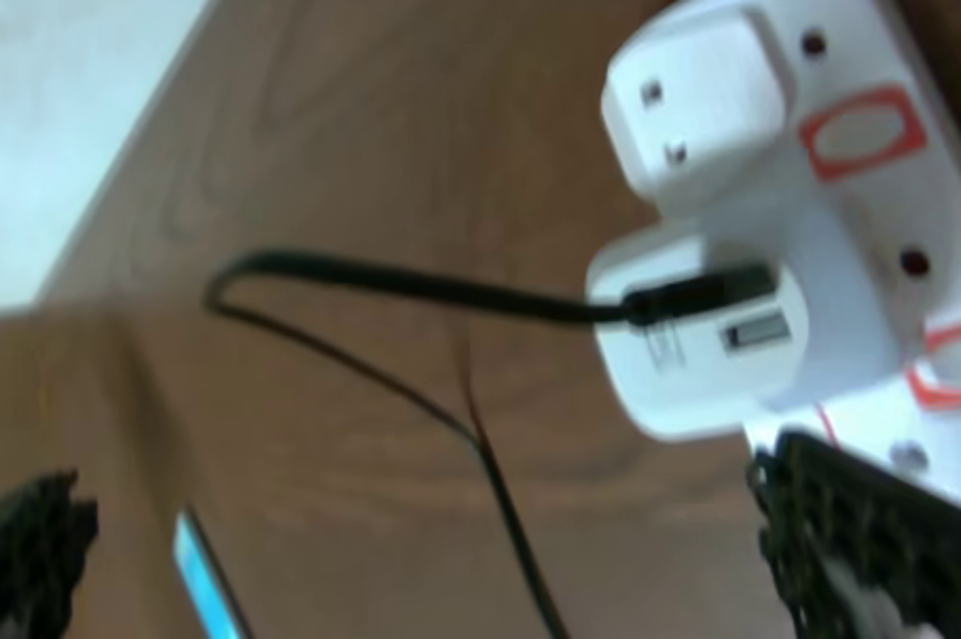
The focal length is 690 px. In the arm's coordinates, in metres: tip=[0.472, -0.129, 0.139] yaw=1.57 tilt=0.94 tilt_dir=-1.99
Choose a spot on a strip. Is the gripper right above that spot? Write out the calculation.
Strip: pixel (957, 276)
Going straight down, the gripper lands at: (721, 390)
Offset right in the image ≈ 0.032 m
Offset up in the image ≈ 0.026 m
Image right, in the arm's axes = (cos(yaw), sin(yaw)) = (cos(1.57), sin(1.57)) = (0.001, 1.000)
Image up, in the arm's axes = (-sin(yaw), cos(yaw)) = (-1.000, 0.001)
Move = offset right × image right + offset up × image up = 0.032 × (0.001, 1.000) + 0.026 × (-1.000, 0.001) = (-0.026, 0.032) m
New position = tip + move = (0.472, -0.129) + (-0.026, 0.032) = (0.446, -0.097) m
Length of the move = √((-0.026)² + 0.032²) = 0.041 m
Lined up (within 0.02 m)? 0.041 ≥ 0.02, so no
